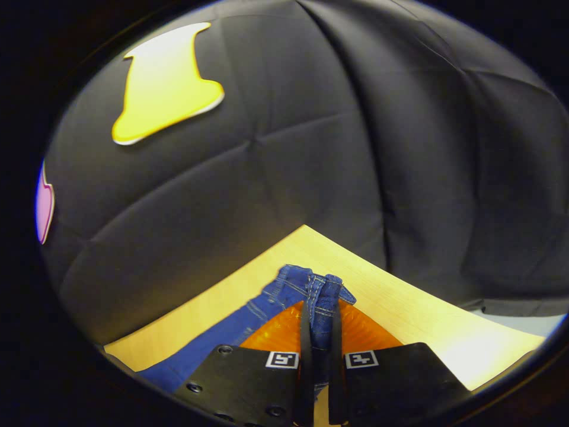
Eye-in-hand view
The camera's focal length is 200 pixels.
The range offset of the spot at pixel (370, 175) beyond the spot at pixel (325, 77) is 160 mm.
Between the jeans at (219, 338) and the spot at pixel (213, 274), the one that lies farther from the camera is the spot at pixel (213, 274).
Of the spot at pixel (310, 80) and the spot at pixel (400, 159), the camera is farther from the spot at pixel (400, 159).
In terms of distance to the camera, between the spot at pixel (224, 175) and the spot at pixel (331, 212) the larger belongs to the spot at pixel (331, 212).
